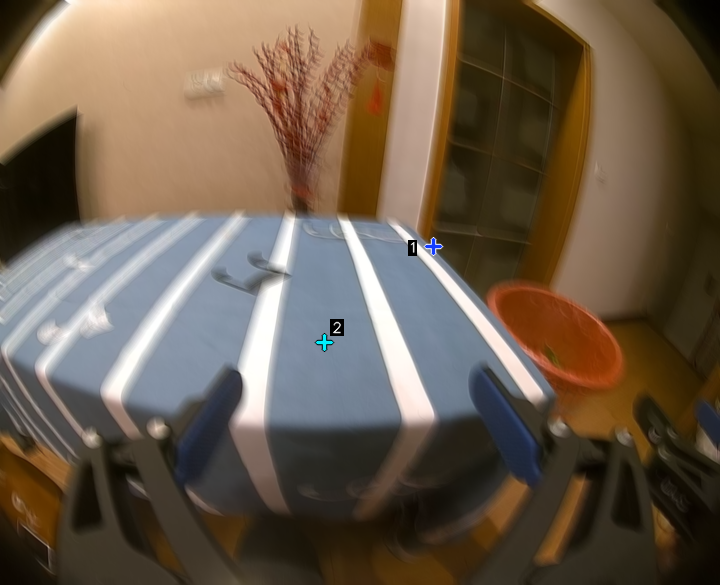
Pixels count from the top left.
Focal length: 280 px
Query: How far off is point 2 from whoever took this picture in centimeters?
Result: ~26.7 centimeters.
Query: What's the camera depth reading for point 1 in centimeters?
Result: ~156.5 centimeters.
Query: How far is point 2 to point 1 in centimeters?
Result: ~142.0 centimeters.
